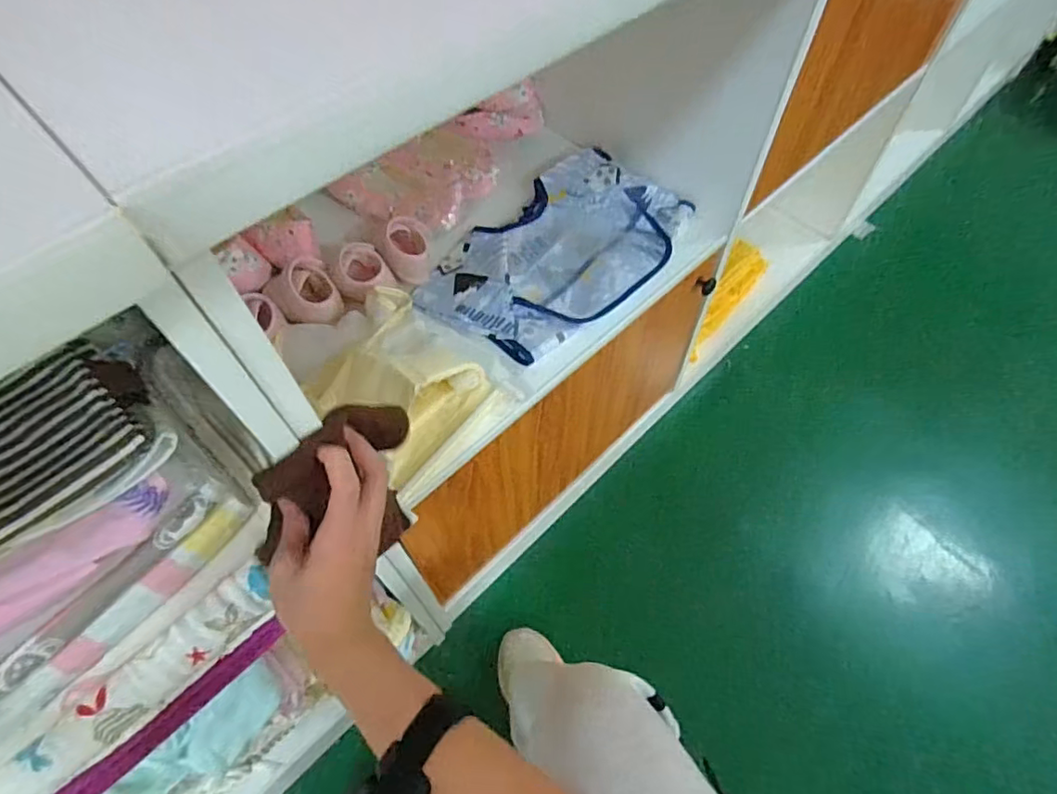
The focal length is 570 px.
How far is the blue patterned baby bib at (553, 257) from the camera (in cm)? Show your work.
Opposite edges: (466, 332), (651, 181)
Physical span ≈ 30.3 cm
Span in pixels = √((651 - 466)² + (332 - 181)²) = 239 px
Depth = focal length × physical span / span in pixels = 570 × 30.3 / 239 = 72.3 cm
